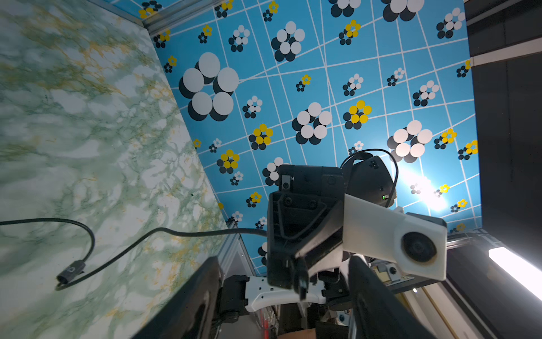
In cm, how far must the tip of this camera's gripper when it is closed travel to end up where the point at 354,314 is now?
3.8

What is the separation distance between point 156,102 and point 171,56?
208 mm

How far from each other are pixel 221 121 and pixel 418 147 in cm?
72.1

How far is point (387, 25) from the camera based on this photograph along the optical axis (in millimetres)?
594

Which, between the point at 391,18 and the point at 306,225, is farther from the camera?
the point at 391,18

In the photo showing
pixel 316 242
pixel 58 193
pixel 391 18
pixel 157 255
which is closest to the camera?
pixel 316 242

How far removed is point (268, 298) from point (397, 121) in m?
0.65

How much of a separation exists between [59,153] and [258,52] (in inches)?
21.87

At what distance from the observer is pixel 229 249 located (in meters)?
0.72

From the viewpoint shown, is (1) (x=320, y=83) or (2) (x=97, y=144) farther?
(1) (x=320, y=83)

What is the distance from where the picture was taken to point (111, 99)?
0.43m

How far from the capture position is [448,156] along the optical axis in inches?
26.30

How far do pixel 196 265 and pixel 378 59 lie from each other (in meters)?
0.82

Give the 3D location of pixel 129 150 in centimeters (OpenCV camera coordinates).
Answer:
(-35.4, -2.0, 44.4)

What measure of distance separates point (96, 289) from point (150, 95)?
1.498 ft

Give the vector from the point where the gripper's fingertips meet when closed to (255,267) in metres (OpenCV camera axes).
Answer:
(-0.112, 0.407, 0.763)

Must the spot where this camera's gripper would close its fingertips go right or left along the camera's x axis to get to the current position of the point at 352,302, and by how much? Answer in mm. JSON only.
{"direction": "right", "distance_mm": 33}

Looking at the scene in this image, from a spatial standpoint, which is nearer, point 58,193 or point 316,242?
point 316,242

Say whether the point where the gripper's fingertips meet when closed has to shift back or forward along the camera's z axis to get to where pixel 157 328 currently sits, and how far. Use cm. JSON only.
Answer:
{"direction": "back", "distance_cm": 4.0}

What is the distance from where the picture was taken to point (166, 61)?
680 millimetres

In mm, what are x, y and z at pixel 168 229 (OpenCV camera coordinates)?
(-285, 167, 482)

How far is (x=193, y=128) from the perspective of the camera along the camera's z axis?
731 millimetres

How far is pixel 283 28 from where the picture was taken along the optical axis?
624 millimetres

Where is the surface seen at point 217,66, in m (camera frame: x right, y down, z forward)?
(-0.222, -0.309, 0.669)

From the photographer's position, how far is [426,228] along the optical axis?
0.14 m

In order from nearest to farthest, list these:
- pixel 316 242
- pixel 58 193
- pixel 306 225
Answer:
pixel 316 242 < pixel 306 225 < pixel 58 193

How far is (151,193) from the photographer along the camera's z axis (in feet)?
1.54
